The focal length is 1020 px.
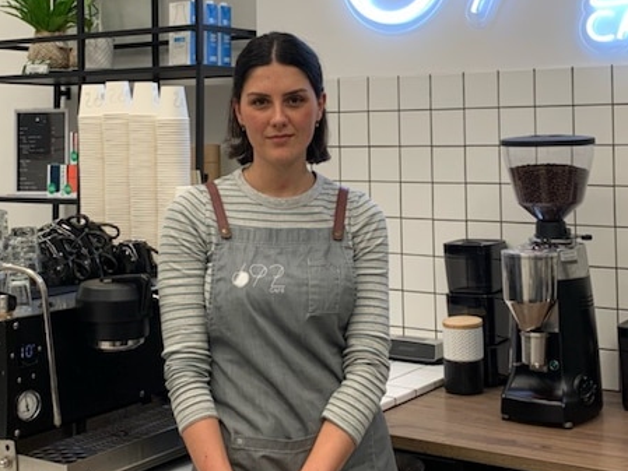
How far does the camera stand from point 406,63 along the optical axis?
9.49 feet

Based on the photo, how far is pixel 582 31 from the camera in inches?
103

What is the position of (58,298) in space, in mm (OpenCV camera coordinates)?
(-475, 117, 1896)

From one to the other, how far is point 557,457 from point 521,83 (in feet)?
3.56

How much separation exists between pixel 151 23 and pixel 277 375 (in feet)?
6.90

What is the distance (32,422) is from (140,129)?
0.88 m

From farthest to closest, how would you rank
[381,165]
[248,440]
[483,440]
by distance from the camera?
1. [381,165]
2. [483,440]
3. [248,440]

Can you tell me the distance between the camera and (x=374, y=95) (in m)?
2.96

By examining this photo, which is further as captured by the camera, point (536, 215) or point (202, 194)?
point (536, 215)

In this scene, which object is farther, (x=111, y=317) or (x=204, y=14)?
(x=204, y=14)

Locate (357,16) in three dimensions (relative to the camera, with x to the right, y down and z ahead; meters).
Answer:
(0.13, -0.64, 2.97)

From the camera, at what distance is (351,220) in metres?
1.79

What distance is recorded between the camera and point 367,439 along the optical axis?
5.82 ft

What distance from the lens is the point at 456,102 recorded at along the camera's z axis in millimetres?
2810

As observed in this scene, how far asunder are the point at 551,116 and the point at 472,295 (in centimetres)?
51

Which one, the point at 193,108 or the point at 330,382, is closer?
the point at 330,382

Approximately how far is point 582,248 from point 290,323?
906 mm

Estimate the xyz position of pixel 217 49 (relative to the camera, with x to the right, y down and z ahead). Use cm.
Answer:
(-30, -58, 318)

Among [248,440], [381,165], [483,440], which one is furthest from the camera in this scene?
[381,165]

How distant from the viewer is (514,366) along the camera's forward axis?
2.34 metres

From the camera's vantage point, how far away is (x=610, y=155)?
2.57 meters

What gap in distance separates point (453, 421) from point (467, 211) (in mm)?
711

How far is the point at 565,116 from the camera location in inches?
104
